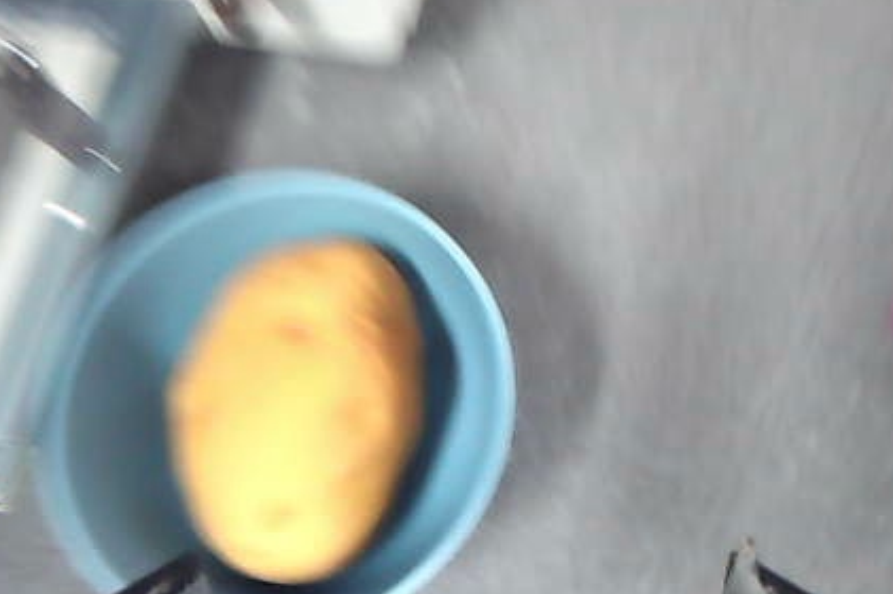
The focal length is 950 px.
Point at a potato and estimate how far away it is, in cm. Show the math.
Location: (295, 385)
Edge pixels: (294, 247), (294, 582)
Size in pixels = 582 - 247 = 335 px
Actual size ~ 9.0 cm
Depth = focal length * actual size / size in pixels = 950 * 9.0 / 335 = 25.5 cm
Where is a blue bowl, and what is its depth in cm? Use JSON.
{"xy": [107, 486], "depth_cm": 25.9}
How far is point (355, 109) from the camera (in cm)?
32.2
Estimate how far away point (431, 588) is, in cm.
28.2
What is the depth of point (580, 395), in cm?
28.8
